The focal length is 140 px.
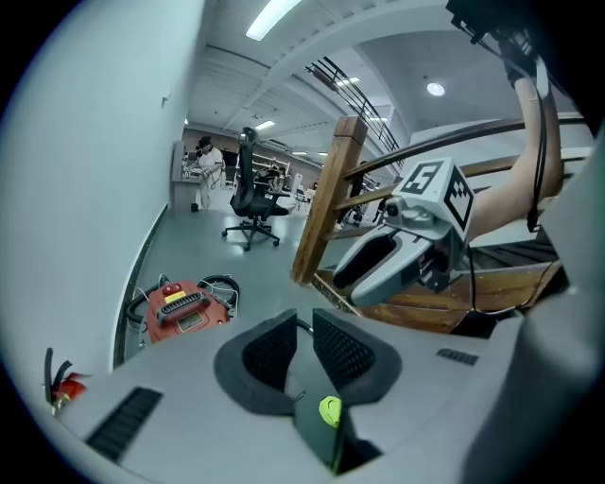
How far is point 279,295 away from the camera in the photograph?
100.7cm

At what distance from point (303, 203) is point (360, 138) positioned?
463.5 centimetres

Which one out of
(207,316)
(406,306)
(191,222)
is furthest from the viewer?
(191,222)

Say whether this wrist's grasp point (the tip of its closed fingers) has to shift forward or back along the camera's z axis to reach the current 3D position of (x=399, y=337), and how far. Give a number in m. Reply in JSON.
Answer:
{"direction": "back", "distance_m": 0.045}

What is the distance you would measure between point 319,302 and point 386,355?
3.605ft

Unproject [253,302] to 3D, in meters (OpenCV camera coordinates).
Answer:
(-0.319, 0.405, 0.877)

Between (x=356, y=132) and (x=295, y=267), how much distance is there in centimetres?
108.4

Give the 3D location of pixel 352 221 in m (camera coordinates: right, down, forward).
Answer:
(1.601, -0.619, 4.420)

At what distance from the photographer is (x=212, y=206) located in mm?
2315

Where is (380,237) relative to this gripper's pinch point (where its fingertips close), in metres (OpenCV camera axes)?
(0.095, -0.058, 0.065)

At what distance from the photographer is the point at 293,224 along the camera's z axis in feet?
8.930

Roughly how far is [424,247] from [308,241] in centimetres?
94.7

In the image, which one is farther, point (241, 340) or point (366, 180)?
point (366, 180)

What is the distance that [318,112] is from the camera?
2.503 metres

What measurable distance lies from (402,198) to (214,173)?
2769 mm

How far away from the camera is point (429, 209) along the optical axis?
11.9 cm

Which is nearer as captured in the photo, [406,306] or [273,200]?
[406,306]

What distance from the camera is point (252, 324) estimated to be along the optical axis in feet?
0.249

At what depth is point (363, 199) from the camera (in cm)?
77.1

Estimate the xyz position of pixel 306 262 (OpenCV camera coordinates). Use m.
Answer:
(0.035, 0.165, 1.090)

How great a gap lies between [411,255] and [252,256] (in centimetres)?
137.6

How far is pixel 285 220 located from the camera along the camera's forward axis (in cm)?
280.0

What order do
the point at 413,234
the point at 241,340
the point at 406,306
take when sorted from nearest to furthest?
the point at 241,340 < the point at 413,234 < the point at 406,306

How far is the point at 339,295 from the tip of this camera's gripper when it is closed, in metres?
1.026

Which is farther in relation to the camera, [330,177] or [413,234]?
[330,177]

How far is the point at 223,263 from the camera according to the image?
3.681 feet

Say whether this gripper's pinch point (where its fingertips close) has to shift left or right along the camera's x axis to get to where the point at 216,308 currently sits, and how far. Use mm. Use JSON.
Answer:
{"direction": "left", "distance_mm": 238}
